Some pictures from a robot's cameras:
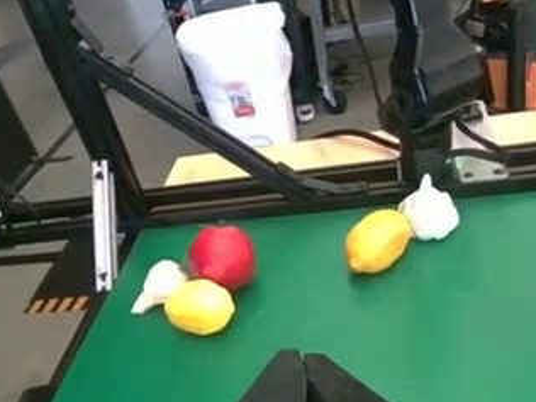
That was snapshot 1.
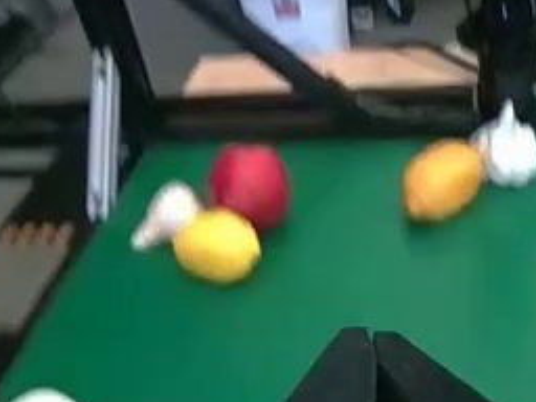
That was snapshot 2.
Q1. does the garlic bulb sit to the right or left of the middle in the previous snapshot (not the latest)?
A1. Left.

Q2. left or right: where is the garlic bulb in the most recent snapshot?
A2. Left.

